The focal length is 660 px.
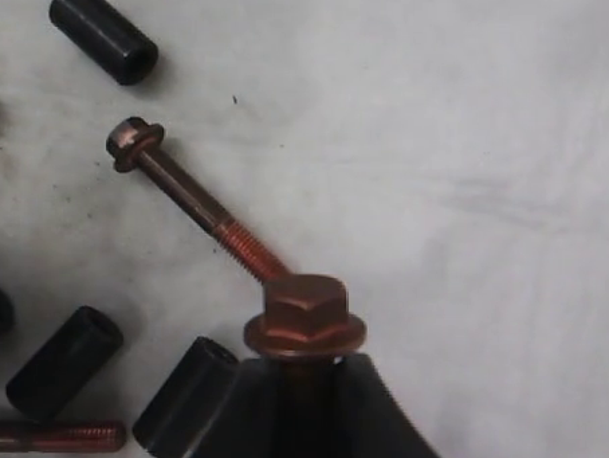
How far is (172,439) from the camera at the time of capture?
0.192 m

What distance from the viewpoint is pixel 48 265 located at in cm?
21.6

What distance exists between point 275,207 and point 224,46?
56 mm

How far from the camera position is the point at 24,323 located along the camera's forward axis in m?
0.215

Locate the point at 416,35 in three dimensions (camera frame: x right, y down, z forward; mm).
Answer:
(35, -61, 208)

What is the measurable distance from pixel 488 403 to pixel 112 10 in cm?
16.8

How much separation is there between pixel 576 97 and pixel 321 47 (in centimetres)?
8.0

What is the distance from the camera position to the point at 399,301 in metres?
0.201

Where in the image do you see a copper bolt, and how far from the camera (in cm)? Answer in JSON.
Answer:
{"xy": [306, 317], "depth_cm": 10.0}

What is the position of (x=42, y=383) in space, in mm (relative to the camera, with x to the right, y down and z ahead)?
(-78, 46, 197)

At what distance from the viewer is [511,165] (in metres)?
0.200

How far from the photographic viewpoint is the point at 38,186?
21.9 centimetres

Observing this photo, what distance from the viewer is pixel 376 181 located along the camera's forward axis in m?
0.205

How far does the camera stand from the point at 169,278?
211 millimetres

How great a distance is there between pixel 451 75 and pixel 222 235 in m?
0.087
